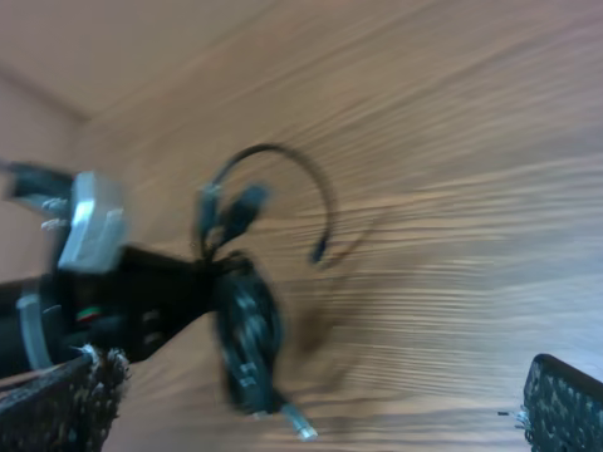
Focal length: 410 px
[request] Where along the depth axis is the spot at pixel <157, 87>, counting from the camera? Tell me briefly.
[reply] Approximately 81.1 cm.
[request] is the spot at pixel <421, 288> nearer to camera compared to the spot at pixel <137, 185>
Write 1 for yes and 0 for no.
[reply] 1
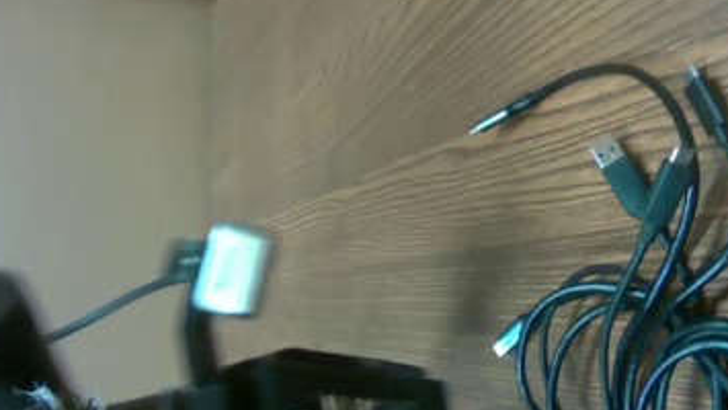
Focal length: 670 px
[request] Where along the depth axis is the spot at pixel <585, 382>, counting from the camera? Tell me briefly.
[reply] Approximately 31.5 cm.
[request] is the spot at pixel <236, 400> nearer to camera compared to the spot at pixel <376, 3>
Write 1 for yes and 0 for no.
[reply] 1
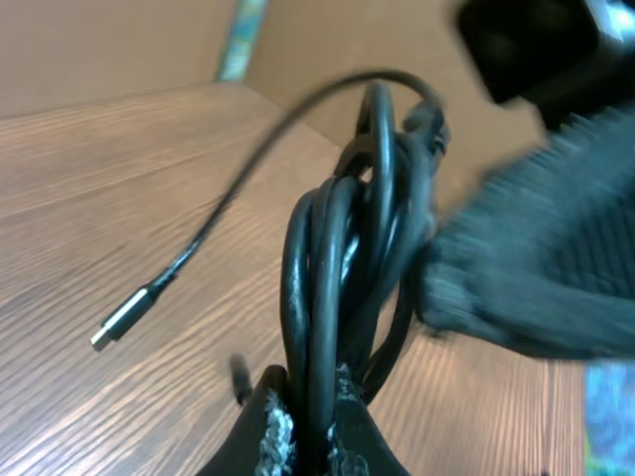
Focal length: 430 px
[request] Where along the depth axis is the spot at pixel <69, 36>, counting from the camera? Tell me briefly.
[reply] Approximately 55.0 cm.
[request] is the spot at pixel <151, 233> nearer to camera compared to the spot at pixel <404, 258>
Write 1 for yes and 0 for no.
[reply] 0
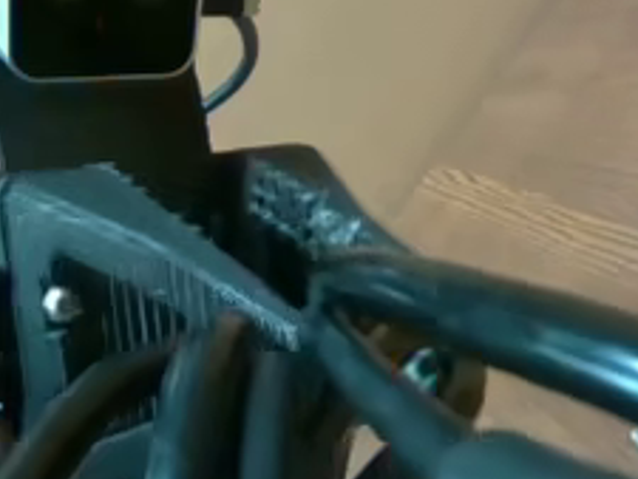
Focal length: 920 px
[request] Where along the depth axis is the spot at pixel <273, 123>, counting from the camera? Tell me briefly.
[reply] Approximately 102.0 cm.
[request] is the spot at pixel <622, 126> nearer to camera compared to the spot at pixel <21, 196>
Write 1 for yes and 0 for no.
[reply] 0
